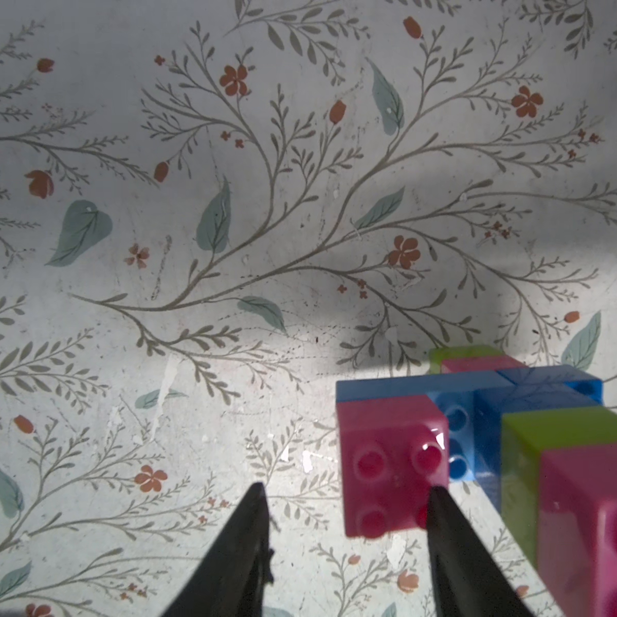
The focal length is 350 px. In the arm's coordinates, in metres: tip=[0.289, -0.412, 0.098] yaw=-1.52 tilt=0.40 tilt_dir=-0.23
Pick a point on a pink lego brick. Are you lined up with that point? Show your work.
Pink lego brick: pixel (391, 431)
Spot straight below the gripper: (358, 503)
Gap right in the picture ~ 0.009 m
Gap up in the picture ~ 0.019 m
Picture right, in the arm's axes = (cos(yaw), sin(yaw)) = (cos(-1.52), sin(-1.52)) = (0.051, -0.999)
Picture up, in the arm's axes = (-sin(yaw), cos(yaw)) = (0.999, 0.051)
Move = gap right * picture right + gap up * picture up = 0.009 * (0.051, -0.999) + 0.019 * (0.999, 0.051) = (0.019, -0.008) m
Target = tip + move = (0.289, -0.412) + (0.019, -0.008) = (0.308, -0.420) m
Length of the move = sqrt(0.019**2 + (-0.008)**2) = 0.021 m
Lined up (within 0.02 m)? 0.021 >= 0.02, so no
